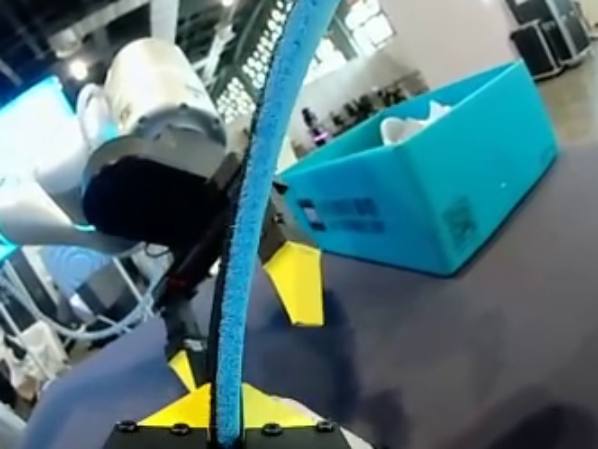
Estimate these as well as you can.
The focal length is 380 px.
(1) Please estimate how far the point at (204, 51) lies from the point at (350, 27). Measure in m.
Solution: 3.176
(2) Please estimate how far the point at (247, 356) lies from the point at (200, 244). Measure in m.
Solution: 0.227
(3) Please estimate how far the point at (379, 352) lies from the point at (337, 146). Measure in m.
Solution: 0.471
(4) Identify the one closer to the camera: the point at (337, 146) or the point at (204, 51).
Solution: point at (337, 146)
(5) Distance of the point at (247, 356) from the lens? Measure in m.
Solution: 0.429
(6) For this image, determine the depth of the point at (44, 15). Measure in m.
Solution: 4.136
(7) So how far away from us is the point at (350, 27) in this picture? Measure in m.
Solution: 6.714
